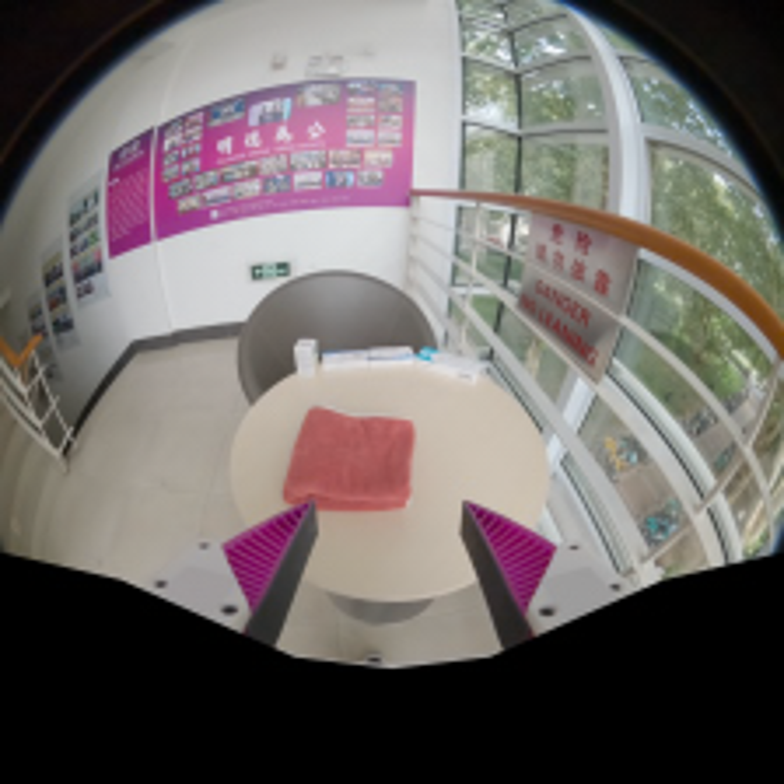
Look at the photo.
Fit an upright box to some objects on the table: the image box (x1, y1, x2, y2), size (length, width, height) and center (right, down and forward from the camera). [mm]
1. red folded towel: [284, 406, 413, 511], [185, 167, 48], [-63, 111, 469] mm

